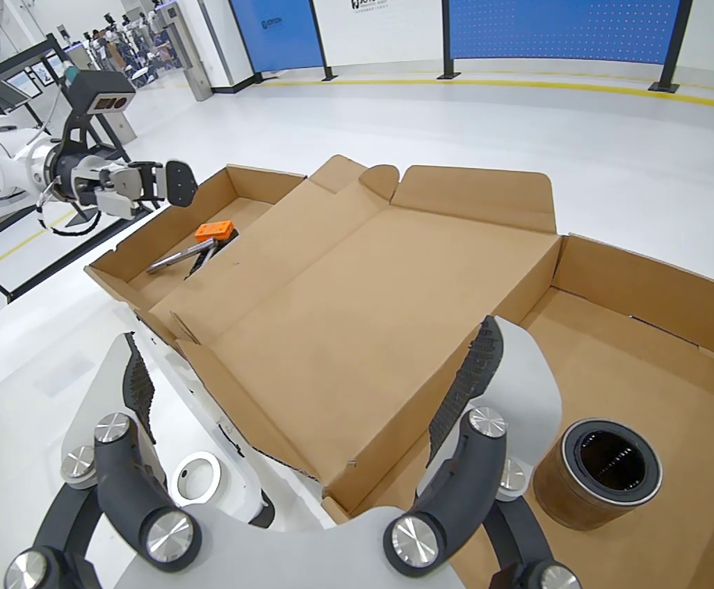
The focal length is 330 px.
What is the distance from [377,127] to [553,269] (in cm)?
239.9

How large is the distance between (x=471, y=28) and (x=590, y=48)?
0.780 m

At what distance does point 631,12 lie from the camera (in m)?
1.838

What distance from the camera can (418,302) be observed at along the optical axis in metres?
0.321

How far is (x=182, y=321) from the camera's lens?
359mm

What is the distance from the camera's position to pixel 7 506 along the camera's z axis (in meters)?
0.283

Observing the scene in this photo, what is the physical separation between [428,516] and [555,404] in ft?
0.141

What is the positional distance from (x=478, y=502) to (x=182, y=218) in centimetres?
64.4

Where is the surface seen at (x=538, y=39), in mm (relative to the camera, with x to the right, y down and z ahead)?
(1122, -1575, 2220)

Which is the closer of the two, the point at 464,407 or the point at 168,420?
the point at 464,407

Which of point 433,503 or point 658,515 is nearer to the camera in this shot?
point 433,503

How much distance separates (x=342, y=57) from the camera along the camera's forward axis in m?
3.196

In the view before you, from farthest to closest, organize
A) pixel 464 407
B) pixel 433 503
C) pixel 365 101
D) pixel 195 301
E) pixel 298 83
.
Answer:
1. pixel 298 83
2. pixel 365 101
3. pixel 195 301
4. pixel 464 407
5. pixel 433 503

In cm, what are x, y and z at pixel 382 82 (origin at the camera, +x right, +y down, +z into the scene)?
(20.1, -184.9, 306.0)

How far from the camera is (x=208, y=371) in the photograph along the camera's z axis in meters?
0.272

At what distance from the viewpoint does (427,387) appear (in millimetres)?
260

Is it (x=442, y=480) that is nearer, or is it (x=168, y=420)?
(x=442, y=480)

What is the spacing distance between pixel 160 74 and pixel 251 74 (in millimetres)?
1735

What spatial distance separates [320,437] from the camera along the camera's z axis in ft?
0.786

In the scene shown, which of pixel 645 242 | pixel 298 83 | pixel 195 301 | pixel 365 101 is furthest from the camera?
pixel 298 83

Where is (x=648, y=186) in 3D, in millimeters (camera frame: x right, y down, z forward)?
(1198, -441, 1496)

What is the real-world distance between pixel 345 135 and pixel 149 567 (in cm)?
273.7

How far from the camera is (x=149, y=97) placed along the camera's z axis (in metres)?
4.503
